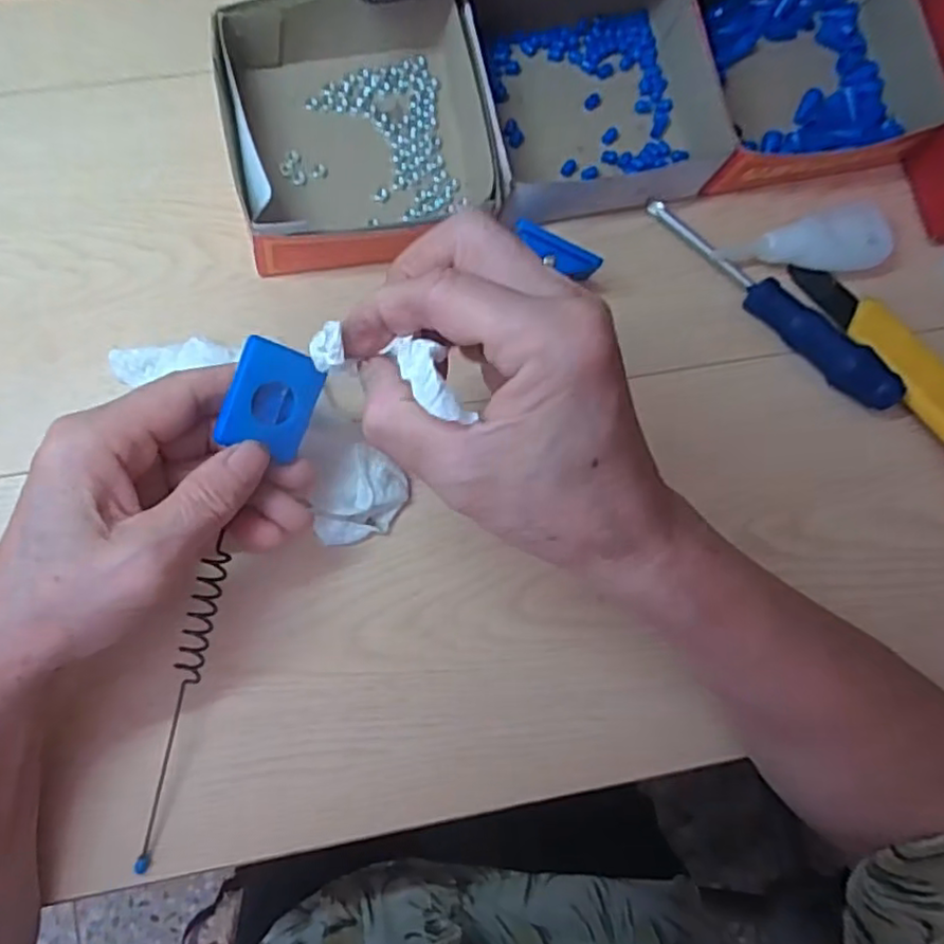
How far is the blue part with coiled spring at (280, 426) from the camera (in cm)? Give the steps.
Opposite edges: (313, 362), (135, 869)
Real size across the view ≈ 22.9 cm
Size in the image = √((313 − 135)² + (869 − 362)²) = 537 px
Focal length ≈ 680 px
Distance from the camera = focal length × real size / size in the image = 680 × 22.9 / 537 = 29.0 cm
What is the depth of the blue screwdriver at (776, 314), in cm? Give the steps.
Opposite edges: (648, 213), (901, 403)
Real size across the view ≈ 16.0 cm
Size in the image = √((901 − 648)² + (403 − 213)²) = 316 px
Distance from the camera = focal length × real size / size in the image = 680 × 16.0 / 316 = 34.4 cm
